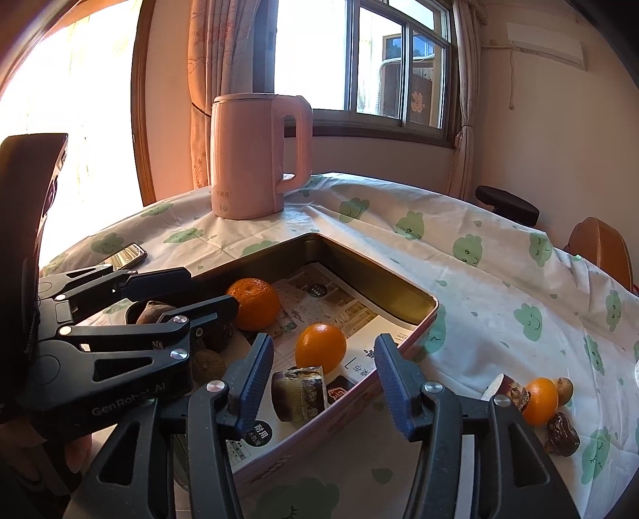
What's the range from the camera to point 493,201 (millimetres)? The camera is 1491 mm from point 493,201.
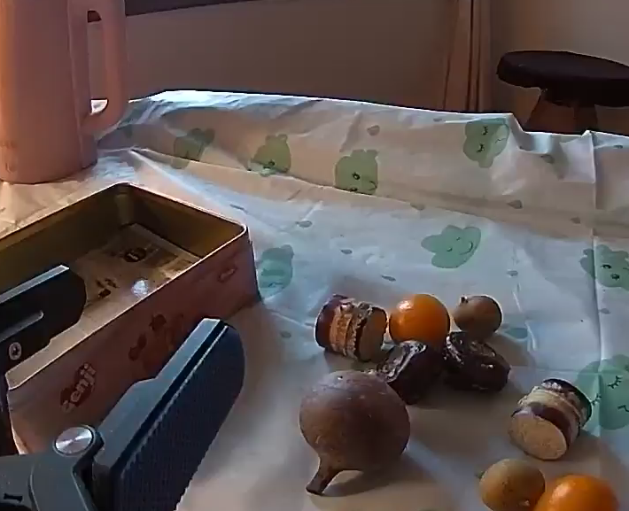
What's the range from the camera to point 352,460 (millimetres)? The camera is 224 mm from point 352,460.
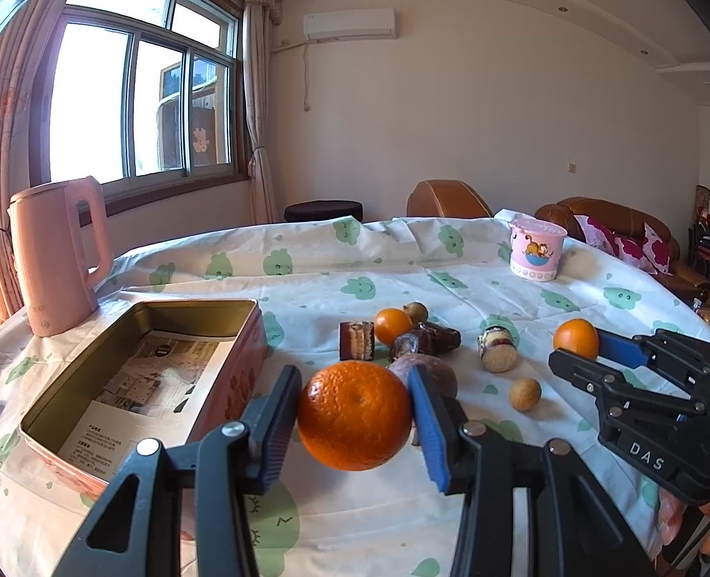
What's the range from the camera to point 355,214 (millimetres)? The camera is 2113 mm from point 355,214.
